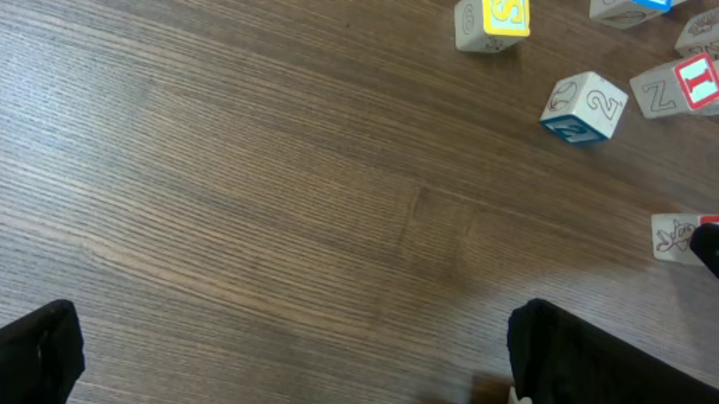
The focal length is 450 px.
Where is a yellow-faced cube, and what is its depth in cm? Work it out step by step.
Pixel: (492, 17)
Edge pixels: (454, 18), (528, 18)
Size in the image = 528 - 454 = 74 px
Real size: about 4.1 cm
Depth = focal length * real size / size in the image = 450 * 4.1 / 74 = 24.9 cm
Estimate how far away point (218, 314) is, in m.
0.241
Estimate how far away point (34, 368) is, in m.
0.080
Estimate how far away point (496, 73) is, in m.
0.285
